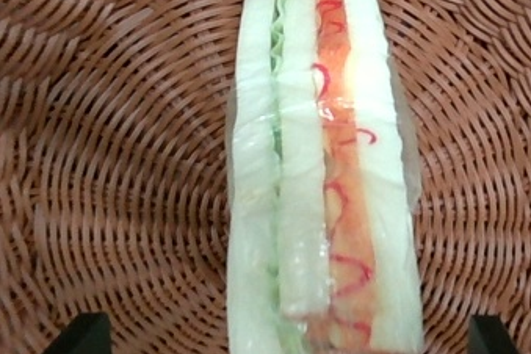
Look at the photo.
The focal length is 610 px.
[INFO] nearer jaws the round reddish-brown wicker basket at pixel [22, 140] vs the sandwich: the sandwich
